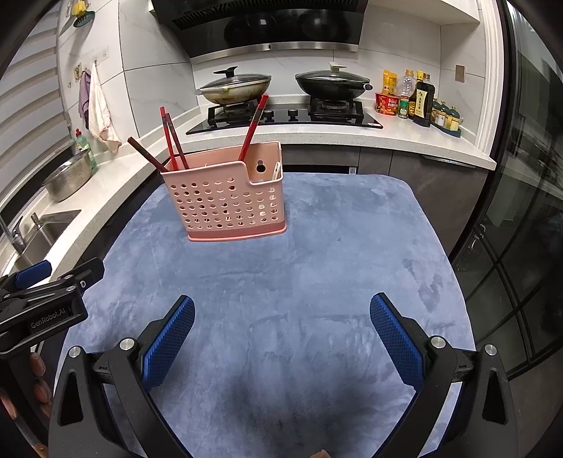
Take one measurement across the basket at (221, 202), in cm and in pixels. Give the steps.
Actual size ≈ 15.9 cm
Edge pixels: (219, 148), (232, 240)
Size in the image = √((232 - 219)² + (240 - 148)²) = 93 px
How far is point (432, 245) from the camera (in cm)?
33.7
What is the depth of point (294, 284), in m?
0.308
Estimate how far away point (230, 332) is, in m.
0.260
